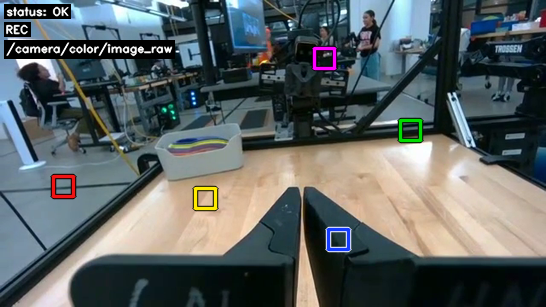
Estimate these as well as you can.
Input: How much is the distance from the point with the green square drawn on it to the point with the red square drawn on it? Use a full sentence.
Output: In the real scene, the point with the green square drawn on it and the point with the red square drawn on it are separated by 341.8 cm, point to point.
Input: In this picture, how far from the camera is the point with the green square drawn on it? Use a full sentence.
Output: In camera coordinates, the point with the green square drawn on it has a depth of 72.0 cm.
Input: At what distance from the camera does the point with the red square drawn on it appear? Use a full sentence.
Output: From the viewpoint of this photo, the point with the red square drawn on it is 290.2 cm away.
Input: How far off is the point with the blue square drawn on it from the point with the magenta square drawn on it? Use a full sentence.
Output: The vector from the point with the magenta square drawn on it to the point with the blue square drawn on it has a length of 59.6 cm.
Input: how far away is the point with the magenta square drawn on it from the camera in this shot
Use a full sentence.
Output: Measured from the camera, the point with the magenta square drawn on it is 60.7 cm away.
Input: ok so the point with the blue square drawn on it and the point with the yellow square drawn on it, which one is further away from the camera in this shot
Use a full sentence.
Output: Between the point with the blue square drawn on it and the point with the yellow square drawn on it, the object deeper in the scene is the point with the yellow square drawn on it.
